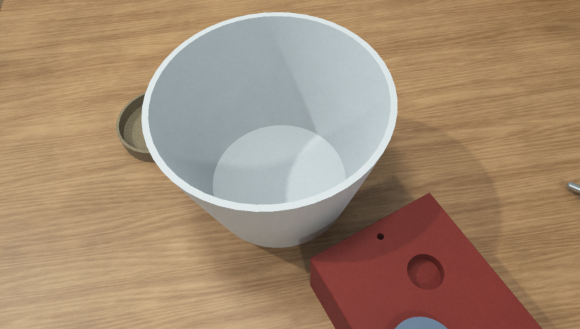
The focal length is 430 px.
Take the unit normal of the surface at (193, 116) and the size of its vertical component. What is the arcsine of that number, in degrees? 11 degrees
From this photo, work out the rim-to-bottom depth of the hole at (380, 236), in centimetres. 0.7 cm
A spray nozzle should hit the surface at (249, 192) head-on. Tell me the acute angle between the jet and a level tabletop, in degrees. 90 degrees
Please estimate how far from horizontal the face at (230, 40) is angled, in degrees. 80 degrees
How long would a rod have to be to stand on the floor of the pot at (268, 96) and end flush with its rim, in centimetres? 9.3 cm
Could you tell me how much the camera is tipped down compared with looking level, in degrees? 58 degrees
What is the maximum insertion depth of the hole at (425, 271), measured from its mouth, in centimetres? 0.8 cm
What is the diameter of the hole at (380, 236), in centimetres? 0.4 cm
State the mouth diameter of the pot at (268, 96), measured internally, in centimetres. 13.7 cm
